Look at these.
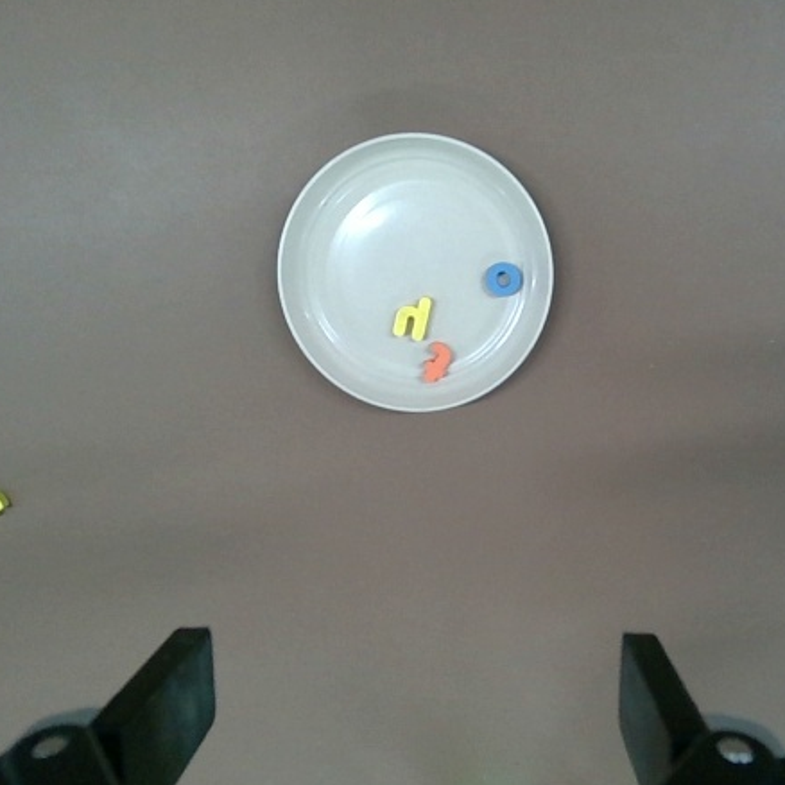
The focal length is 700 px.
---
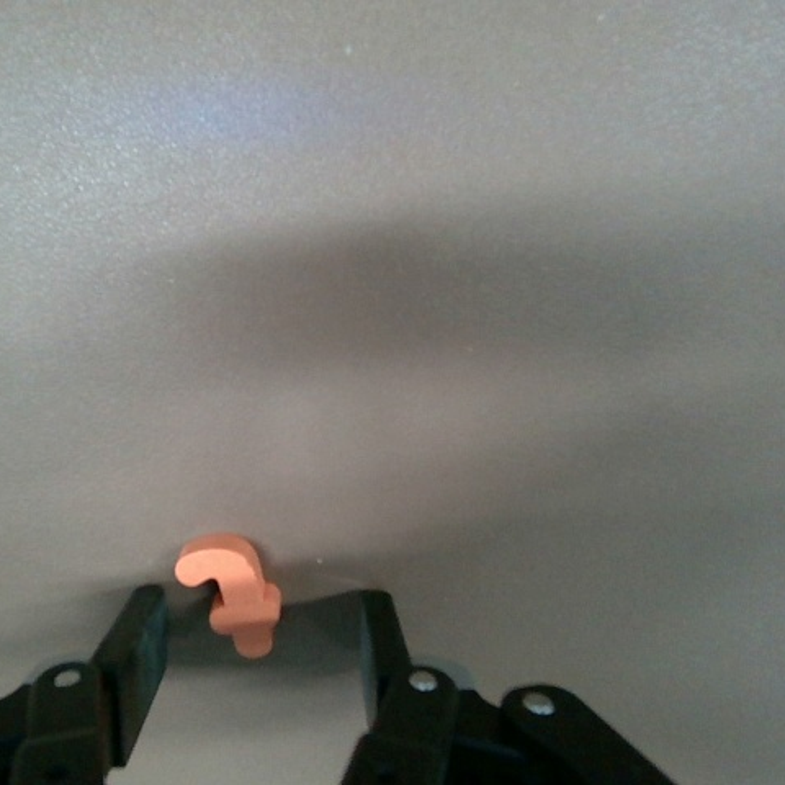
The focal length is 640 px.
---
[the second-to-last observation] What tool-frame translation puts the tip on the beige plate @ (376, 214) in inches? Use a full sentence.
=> Relative to the gripper's fingertips, the beige plate @ (376, 214) is positioned 2.1 inches left, 6.0 inches up and 14.3 inches forward.
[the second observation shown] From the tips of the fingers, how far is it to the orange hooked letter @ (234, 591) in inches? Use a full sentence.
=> The orange hooked letter @ (234, 591) is located 0.9 inches from the end effector's fingertips.
